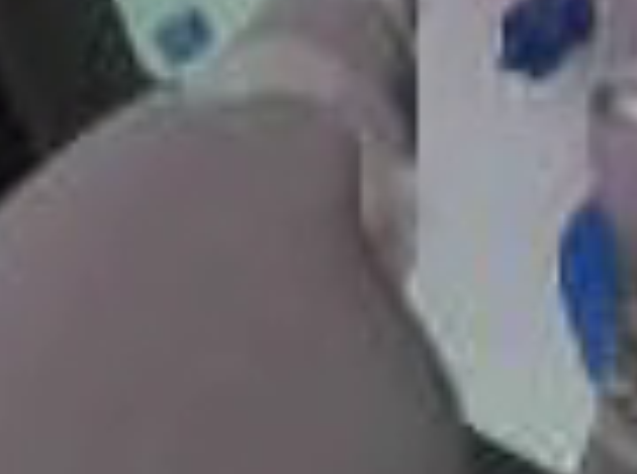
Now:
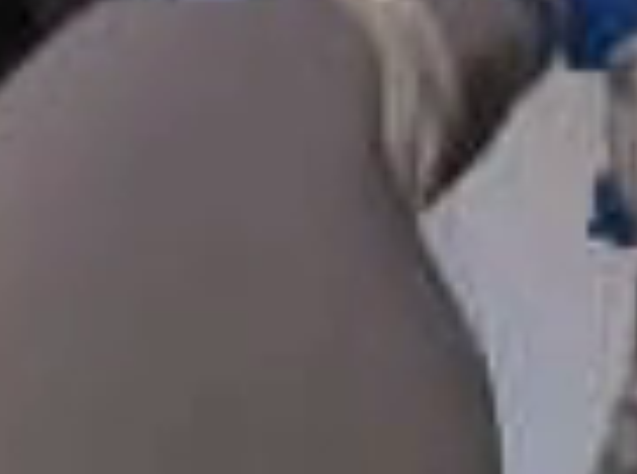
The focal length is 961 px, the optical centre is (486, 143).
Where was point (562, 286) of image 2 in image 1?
[474, 126]
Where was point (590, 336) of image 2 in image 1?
[526, 184]
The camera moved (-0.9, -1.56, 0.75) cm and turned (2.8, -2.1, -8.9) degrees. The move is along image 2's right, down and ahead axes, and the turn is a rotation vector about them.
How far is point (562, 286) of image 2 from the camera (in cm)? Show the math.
In image 1: (474, 126)
Lens distortion: too large to triangulate
Depth ≈ 23.1 cm
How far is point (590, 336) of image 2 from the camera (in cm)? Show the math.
In image 1: (526, 184)
Lens distortion: too large to triangulate
Depth ≈ 22.9 cm
